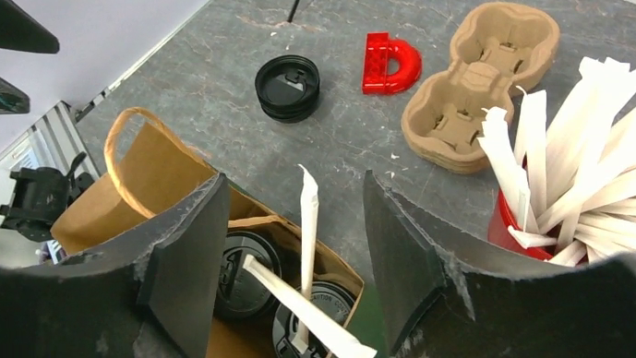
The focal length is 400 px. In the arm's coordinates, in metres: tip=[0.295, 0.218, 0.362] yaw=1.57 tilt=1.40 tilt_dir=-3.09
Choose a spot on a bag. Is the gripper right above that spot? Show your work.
Bag: at (145, 183)
Spot straight below the gripper: (398, 298)
Gap right in the picture ≈ -0.168 m
Gap up in the picture ≈ 0.066 m
Picture right, in the arm's axes = (cos(yaw), sin(yaw)) = (cos(1.57), sin(1.57)) = (0.001, 1.000)
Picture up, in the arm's axes = (-sin(yaw), cos(yaw)) = (-1.000, 0.001)
Move = gap right * picture right + gap up * picture up = -0.168 * (0.001, 1.000) + 0.066 * (-1.000, 0.001) = (-0.066, -0.168) m
New position = tip + move = (0.295, 0.218) + (-0.066, -0.168) = (0.229, 0.050) m
Length of the move = sqrt((-0.066)^2 + (-0.168)^2) = 0.180 m
Lined up (within 0.02 m)? 0.180 >= 0.02, so no
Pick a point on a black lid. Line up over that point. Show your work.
Black lid: at (246, 300)
Spot straight below the gripper: (398, 298)
Gap right in the picture ≈ -0.134 m
Gap up in the picture ≈ -0.010 m
Picture right, in the arm's axes = (cos(yaw), sin(yaw)) = (cos(1.57), sin(1.57)) = (0.001, 1.000)
Picture up, in the arm's axes = (-sin(yaw), cos(yaw)) = (-1.000, 0.001)
Move = gap right * picture right + gap up * picture up = -0.134 * (0.001, 1.000) + (-0.010) * (-1.000, 0.001) = (0.010, -0.134) m
New position = tip + move = (0.295, 0.218) + (0.010, -0.134) = (0.305, 0.084) m
Length of the move = sqrt(0.010^2 + (-0.134)^2) = 0.134 m
Lined up before the move (within 0.02 m)? 0.134 >= 0.02, so no
